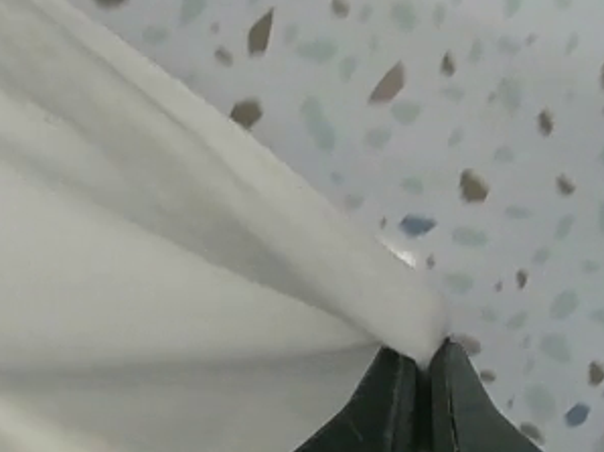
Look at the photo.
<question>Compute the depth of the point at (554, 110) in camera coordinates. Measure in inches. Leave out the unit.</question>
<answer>17.8</answer>
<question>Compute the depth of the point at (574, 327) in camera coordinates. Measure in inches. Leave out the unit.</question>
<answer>17.6</answer>
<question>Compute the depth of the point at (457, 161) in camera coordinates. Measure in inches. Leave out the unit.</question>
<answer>17.6</answer>
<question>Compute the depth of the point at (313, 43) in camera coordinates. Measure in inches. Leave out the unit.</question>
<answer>17.5</answer>
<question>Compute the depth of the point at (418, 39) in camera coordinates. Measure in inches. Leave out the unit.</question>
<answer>17.7</answer>
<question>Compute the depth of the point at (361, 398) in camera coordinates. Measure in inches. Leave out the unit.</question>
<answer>4.4</answer>
